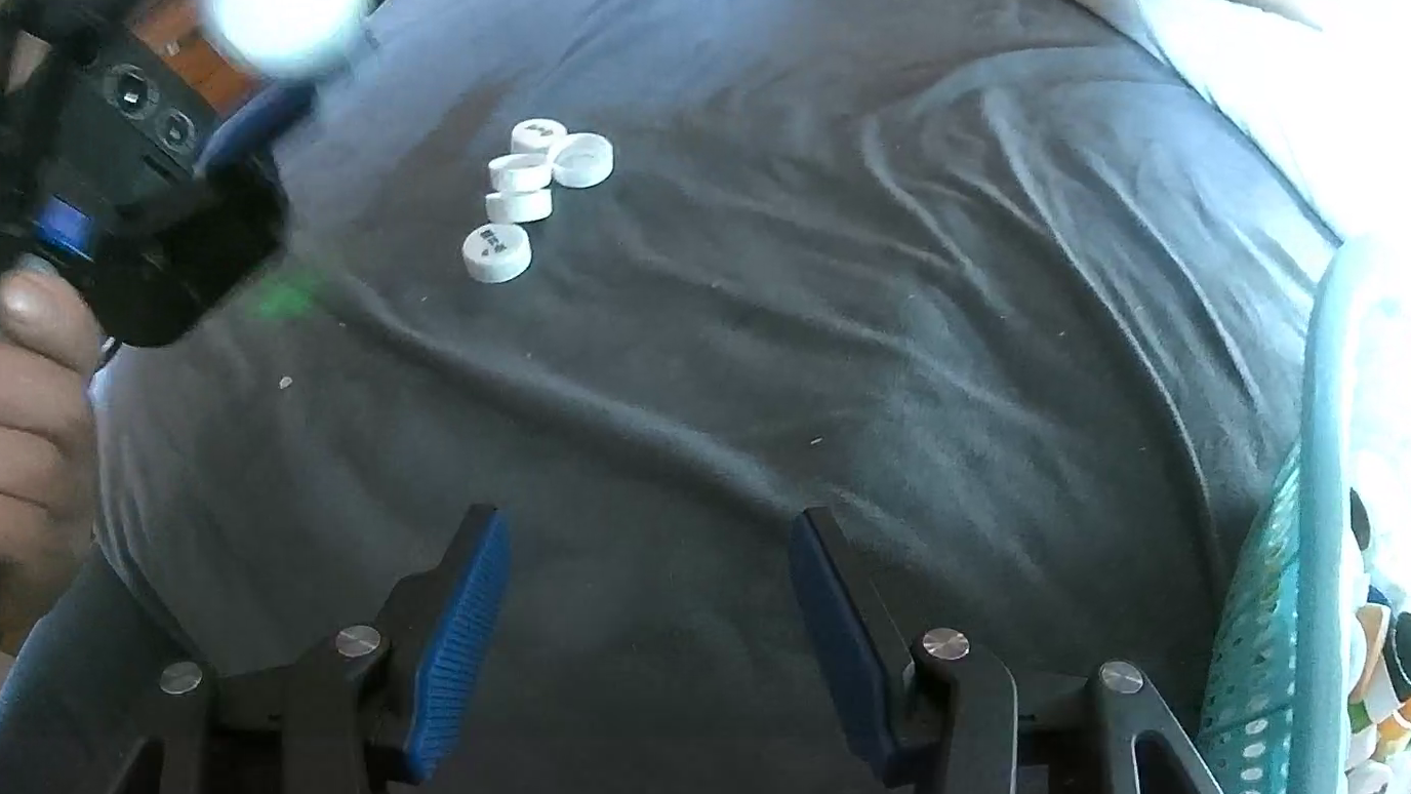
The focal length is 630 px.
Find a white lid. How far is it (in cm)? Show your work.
Pixel: (498, 250)
Edge pixels: (466, 263), (528, 242)
Size in pixels = √((528 - 466)² + (263 - 242)²) = 65 px
True size ≈ 2.8 cm
Depth = focal length · true size / size in pixels = 630 · 2.8 / 65 = 27.1 cm
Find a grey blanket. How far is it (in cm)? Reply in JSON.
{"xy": [914, 254], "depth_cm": 25.1}
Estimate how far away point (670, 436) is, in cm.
20.8
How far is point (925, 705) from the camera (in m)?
0.066
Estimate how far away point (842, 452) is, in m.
0.198
